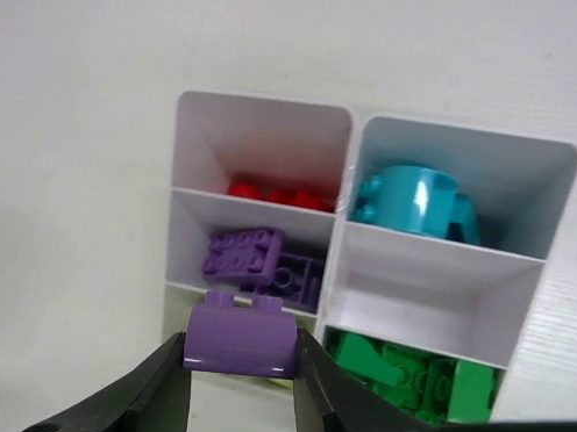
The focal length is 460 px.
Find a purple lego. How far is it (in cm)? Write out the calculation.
Position in the image: (242, 342)
Endpoints: (187, 328), (296, 339)
Size in the image = √((296 - 187)² + (339 - 328)²) = 110 px
Physical size ≈ 3.2 cm
Distance from the camera = focal length × physical size / size in the image = 460 × 3.2 / 110 = 13.4 cm
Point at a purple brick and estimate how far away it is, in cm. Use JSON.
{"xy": [297, 279], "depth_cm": 30.0}
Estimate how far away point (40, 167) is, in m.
0.413
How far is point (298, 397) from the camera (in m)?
0.124
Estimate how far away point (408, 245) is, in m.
0.237
